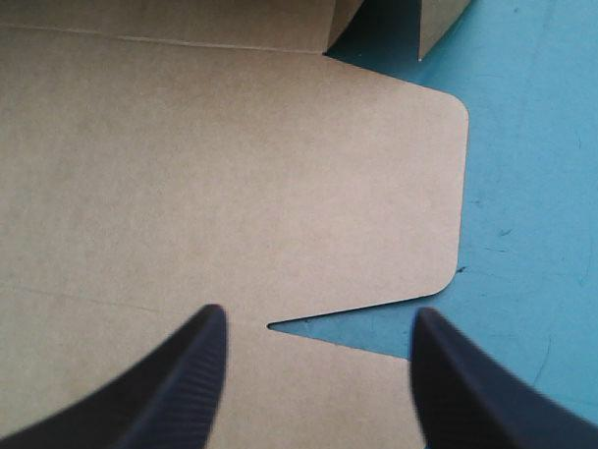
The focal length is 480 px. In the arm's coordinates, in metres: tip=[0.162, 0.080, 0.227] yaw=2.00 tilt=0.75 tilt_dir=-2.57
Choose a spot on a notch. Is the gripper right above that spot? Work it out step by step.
Notch: at (344, 329)
Where the gripper would land: (346, 373)
Error right in the image ≈ -0.001 m
Error up in the image ≈ 0.022 m
Image right, in the arm's axes = (cos(yaw), sin(yaw)) = (cos(2.00), sin(2.00)) = (-0.416, 0.909)
Image up, in the arm's axes = (-sin(yaw), cos(yaw)) = (-0.909, -0.416)
Move = error right × image right + error up × image up = -0.001 × (-0.416, 0.909) + 0.022 × (-0.909, -0.416) = (-0.020, -0.010) m
Target = tip + move = (0.162, 0.080) + (-0.020, -0.010) = (0.142, 0.070) m
Distance to move = √((-0.020)² + (-0.010)²) = 0.022 m
Lined up (within 0.02 m)? 0.022 ≥ 0.02, so no
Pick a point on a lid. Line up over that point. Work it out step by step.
Lid: at (195, 177)
Where the gripper would land: (346, 373)
Error right in the image ≈ -0.092 m
Error up in the image ≈ 0.112 m
Image right, in the arm's axes = (cos(yaw), sin(yaw)) = (cos(2.00), sin(2.00)) = (-0.416, 0.909)
Image up, in the arm's axes = (-sin(yaw), cos(yaw)) = (-0.909, -0.416)
Move = error right × image right + error up × image up = -0.092 × (-0.416, 0.909) + 0.112 × (-0.909, -0.416) = (-0.064, -0.130) m
Target = tip + move = (0.162, 0.080) + (-0.064, -0.130) = (0.098, -0.050) m
Distance to move = √((-0.064)² + (-0.130)²) = 0.145 m
Lined up before the move (within 0.02 m)? 0.145 ≥ 0.02, so no
